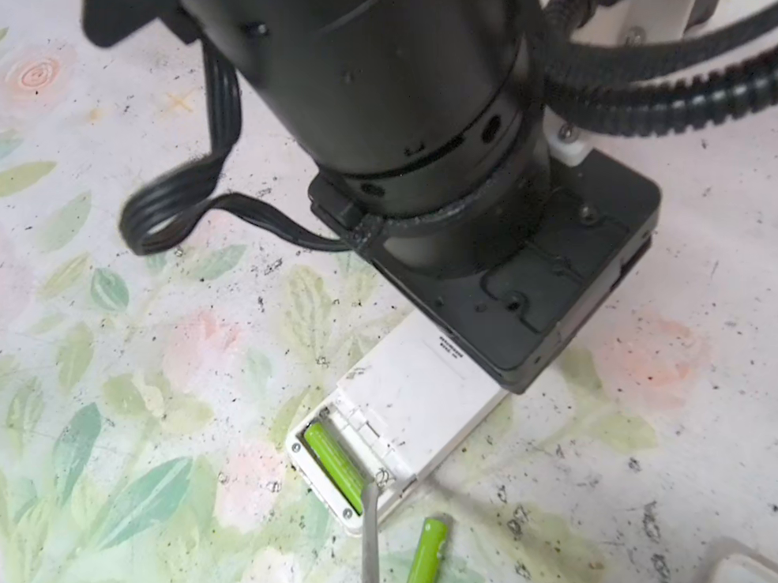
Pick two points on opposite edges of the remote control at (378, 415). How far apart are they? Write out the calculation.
Physical size ≈ 5.5 cm
Edges: (340, 379), (435, 469)
Size in pixels = √((435 − 340)² + (469 − 379)²) = 131 px
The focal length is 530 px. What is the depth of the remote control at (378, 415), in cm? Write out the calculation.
Distance = focal length × physical size ÷ size in pixels = 530 × 5.5 ÷ 131 = 22.3 cm
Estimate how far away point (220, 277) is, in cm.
30.2
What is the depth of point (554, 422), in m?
0.236
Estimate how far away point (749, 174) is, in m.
0.272
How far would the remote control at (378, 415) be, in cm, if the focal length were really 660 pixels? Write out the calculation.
Distance = focal length × physical size ÷ size in pixels = 660 × 5.5 ÷ 131 = 27.7 cm
